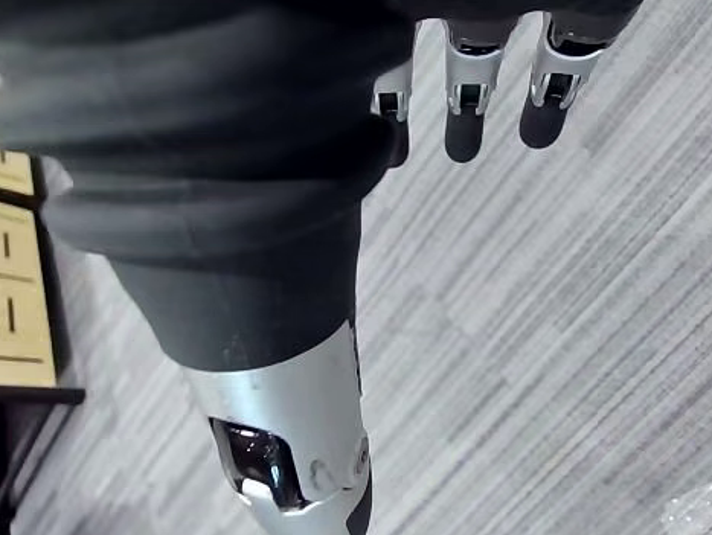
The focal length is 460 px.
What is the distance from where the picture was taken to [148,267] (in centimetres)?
6.5

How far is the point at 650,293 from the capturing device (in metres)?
0.564

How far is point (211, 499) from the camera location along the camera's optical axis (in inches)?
42.61

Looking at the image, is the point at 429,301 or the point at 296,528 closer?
the point at 296,528

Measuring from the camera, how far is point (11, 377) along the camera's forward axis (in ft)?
5.426

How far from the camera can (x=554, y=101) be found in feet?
0.504

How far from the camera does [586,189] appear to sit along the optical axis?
2.115 feet

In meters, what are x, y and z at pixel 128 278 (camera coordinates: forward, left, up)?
(0.068, 0.032, -0.001)

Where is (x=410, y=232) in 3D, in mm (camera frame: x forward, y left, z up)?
(858, -104, 68)

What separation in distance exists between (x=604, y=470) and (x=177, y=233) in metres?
0.659

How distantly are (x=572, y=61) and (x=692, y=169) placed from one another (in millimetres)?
577

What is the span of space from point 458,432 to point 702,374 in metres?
0.337

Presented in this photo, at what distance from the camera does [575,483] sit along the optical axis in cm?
58.1

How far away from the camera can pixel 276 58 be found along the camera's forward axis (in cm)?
4.7

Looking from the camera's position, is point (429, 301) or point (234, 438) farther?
point (429, 301)

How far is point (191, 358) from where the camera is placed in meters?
0.074

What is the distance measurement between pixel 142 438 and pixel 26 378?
630 millimetres

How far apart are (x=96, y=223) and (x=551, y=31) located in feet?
0.377

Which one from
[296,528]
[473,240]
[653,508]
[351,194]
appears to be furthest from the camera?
[473,240]

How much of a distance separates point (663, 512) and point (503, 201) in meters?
0.467

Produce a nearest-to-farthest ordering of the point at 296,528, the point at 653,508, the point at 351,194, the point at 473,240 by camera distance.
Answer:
the point at 351,194, the point at 296,528, the point at 653,508, the point at 473,240

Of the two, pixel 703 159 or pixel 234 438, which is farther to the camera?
pixel 703 159

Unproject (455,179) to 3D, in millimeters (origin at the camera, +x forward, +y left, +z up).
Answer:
(815, -179, 161)
